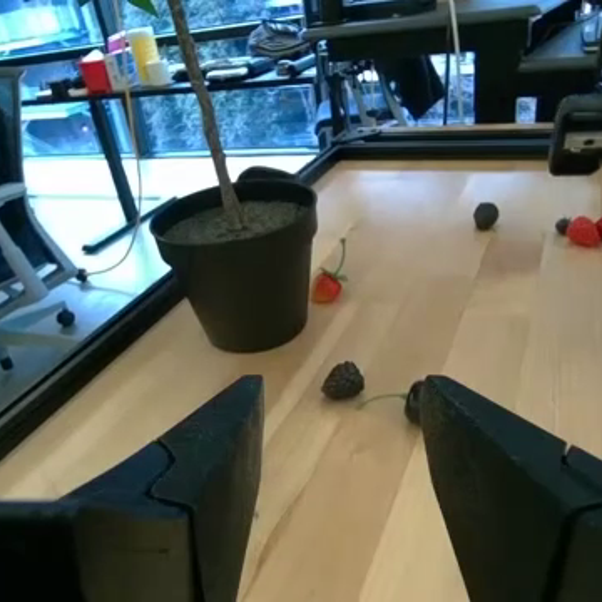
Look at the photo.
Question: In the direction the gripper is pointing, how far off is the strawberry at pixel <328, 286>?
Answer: 32.2cm.

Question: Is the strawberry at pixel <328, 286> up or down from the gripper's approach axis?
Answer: Down.

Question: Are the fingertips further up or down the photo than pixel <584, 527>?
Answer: Up.

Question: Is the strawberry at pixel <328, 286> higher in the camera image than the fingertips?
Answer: Yes.

